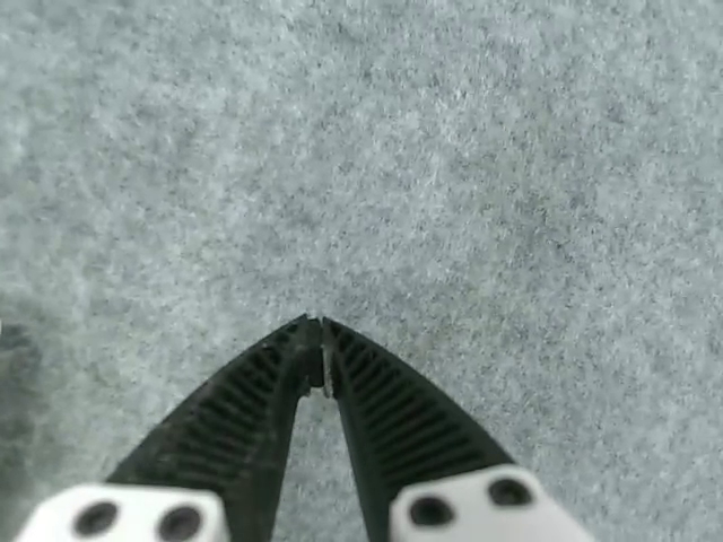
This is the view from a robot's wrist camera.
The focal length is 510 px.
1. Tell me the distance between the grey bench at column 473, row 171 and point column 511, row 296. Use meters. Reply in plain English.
Straight-line distance, the grey bench at column 473, row 171 to point column 511, row 296: 0.046 m.
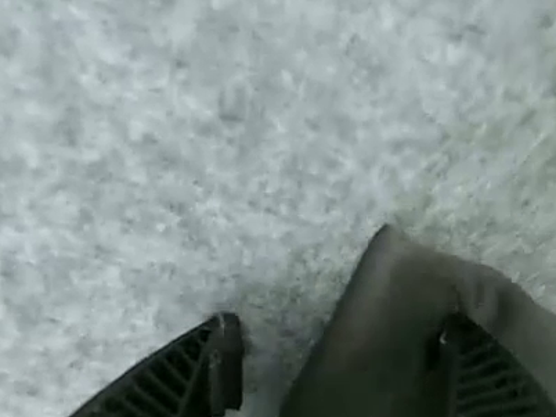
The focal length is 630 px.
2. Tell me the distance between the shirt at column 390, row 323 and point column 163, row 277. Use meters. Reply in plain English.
Straight-line distance, the shirt at column 390, row 323 to point column 163, row 277: 0.044 m.
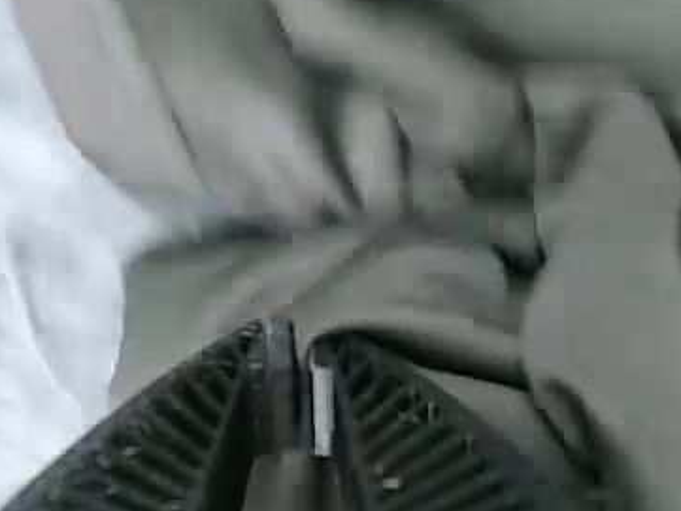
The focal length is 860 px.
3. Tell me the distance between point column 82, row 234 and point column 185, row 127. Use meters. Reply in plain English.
Straight-line distance, point column 82, row 234 to point column 185, row 127: 0.028 m.
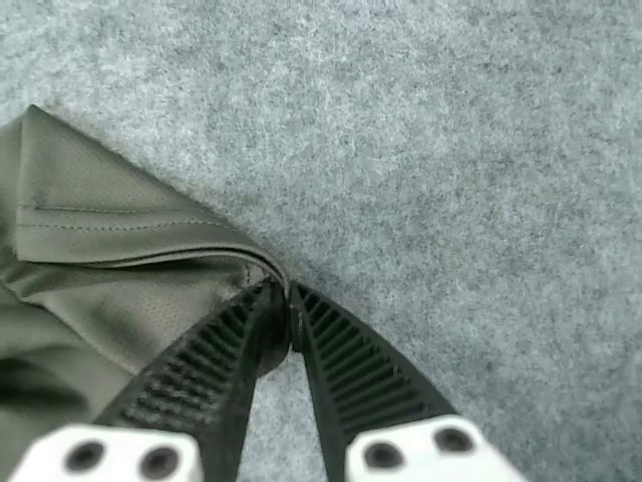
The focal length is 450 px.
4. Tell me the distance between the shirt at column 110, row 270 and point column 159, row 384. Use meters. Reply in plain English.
Straight-line distance, the shirt at column 110, row 270 to point column 159, row 384: 0.063 m.
